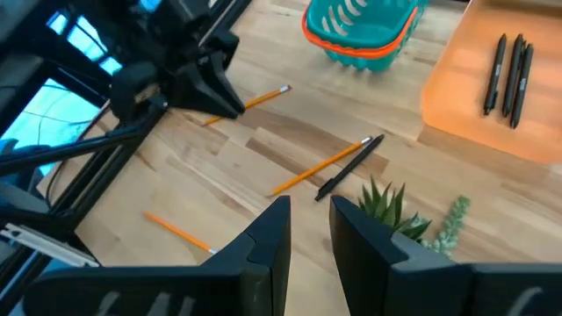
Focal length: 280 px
[request] To push the orange tray @ (453,95) off the farther of the photo's left and right edges, which side of it do I poke, left or right?
[reply] Right.
[request] Taking image rows numbered from the bottom, is the row of the black pen @ (336,179) minus the row of the thin orange wooden pencil @ (285,88) negative or positive?
[reply] Negative.
